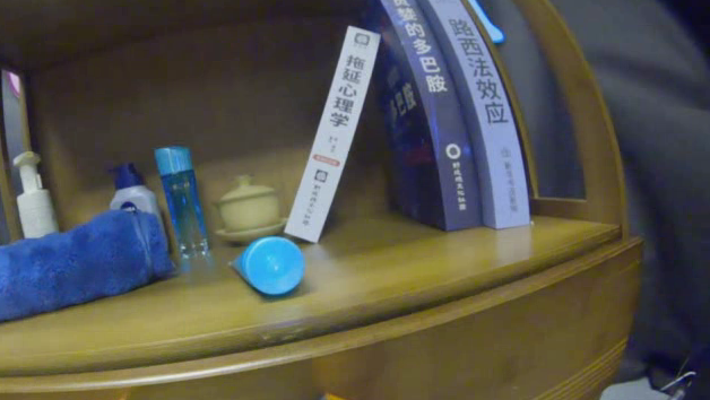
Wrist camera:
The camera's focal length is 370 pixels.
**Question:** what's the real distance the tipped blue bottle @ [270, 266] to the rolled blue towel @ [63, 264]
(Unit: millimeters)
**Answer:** 154 mm

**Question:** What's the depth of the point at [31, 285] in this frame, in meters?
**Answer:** 0.17 m

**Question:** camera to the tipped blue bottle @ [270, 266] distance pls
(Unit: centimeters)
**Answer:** 18 cm

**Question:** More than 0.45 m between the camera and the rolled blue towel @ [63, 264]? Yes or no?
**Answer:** No

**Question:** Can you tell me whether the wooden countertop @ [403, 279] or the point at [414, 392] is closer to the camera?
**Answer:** The point at [414, 392]

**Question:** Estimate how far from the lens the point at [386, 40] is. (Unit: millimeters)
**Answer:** 334 mm

